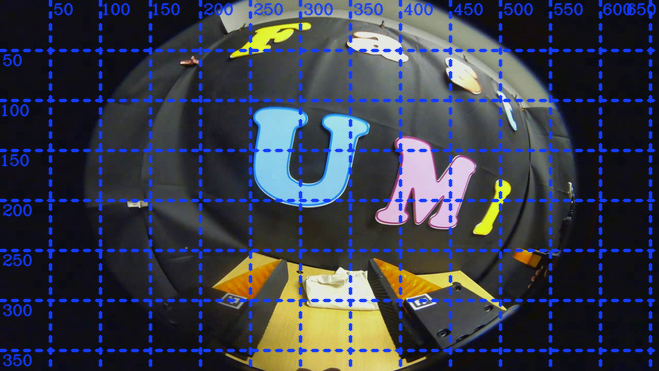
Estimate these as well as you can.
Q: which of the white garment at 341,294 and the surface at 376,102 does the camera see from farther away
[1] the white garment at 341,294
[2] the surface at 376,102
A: [1]
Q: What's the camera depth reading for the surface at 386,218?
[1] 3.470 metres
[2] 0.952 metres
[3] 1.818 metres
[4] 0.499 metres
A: [4]
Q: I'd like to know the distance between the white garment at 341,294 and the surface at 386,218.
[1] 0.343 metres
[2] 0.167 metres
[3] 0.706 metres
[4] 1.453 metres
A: [1]
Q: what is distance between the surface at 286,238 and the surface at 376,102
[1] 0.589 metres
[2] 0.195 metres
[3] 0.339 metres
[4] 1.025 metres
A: [1]
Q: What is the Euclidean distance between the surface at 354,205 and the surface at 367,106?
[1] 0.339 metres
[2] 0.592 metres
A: [1]
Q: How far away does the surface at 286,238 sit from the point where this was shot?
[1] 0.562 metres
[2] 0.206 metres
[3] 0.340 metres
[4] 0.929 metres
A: [1]
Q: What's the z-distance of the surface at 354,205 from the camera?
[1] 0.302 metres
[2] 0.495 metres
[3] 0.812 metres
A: [2]
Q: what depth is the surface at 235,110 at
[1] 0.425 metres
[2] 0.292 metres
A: [1]
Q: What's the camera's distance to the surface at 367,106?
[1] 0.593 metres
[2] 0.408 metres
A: [2]
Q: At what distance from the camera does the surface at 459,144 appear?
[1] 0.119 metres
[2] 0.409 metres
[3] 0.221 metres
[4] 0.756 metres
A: [2]
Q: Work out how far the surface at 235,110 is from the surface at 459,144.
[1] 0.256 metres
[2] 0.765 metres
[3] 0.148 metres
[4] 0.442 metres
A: [2]
